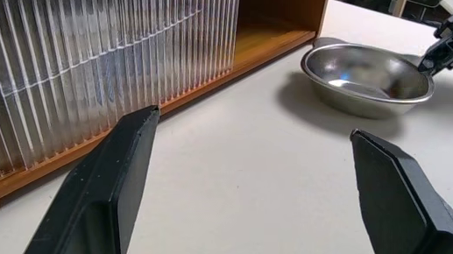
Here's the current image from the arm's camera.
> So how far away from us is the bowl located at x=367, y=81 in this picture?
approximately 43.5 cm
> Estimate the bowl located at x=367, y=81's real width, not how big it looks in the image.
approximately 13.4 cm
